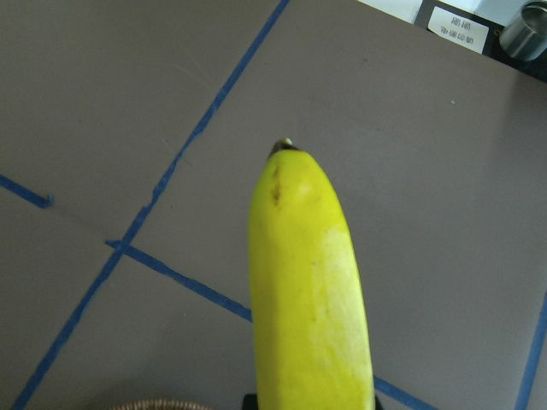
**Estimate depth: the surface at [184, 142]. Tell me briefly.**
Around 43.0 cm.

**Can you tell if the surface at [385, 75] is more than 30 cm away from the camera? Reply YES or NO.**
YES

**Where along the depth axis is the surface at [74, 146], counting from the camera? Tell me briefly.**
The surface at [74, 146] sits about 42.3 cm away.

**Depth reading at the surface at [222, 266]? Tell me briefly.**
Looks like 39.0 cm.

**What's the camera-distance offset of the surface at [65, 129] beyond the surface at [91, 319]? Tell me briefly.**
The surface at [65, 129] is farther by 6.0 cm.

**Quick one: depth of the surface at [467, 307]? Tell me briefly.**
Estimated at 38.8 cm.

